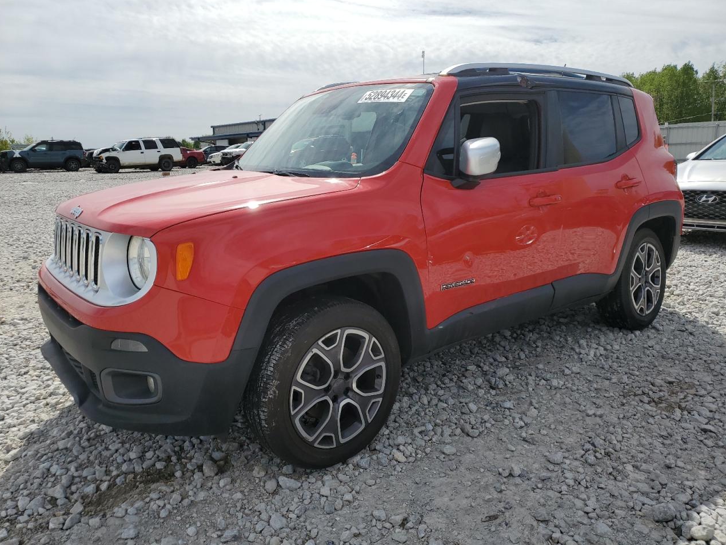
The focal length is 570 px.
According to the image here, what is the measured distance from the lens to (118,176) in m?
25.1

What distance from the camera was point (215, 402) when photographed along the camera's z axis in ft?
7.88

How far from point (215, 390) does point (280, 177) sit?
1249 mm

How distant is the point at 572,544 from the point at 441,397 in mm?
1324

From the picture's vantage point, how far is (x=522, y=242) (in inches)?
132

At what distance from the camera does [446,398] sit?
3.49 m

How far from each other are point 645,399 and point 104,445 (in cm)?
311

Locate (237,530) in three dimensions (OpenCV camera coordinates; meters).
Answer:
(-0.53, 1.09, 2.41)

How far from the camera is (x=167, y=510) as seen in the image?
2523mm

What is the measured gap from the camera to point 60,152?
29007 millimetres

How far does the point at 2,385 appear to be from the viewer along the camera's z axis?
12.3 feet

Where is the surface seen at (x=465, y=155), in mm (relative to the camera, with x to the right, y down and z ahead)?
(521, -596, 2926)

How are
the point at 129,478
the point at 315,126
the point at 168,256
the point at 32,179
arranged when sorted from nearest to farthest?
1. the point at 168,256
2. the point at 129,478
3. the point at 315,126
4. the point at 32,179

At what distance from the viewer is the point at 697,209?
7.55m

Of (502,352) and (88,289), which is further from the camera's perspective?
(502,352)

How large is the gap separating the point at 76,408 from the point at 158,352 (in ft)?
4.95

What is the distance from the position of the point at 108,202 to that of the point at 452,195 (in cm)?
172

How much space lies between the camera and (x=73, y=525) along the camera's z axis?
2.46 meters

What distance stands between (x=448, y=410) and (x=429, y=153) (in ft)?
4.88

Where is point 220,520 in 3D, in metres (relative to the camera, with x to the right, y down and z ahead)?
(-0.61, 1.07, 2.46)

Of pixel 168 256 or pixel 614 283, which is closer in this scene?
pixel 168 256

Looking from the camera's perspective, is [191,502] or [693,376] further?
[693,376]

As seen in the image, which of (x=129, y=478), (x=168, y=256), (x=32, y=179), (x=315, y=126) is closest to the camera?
(x=168, y=256)
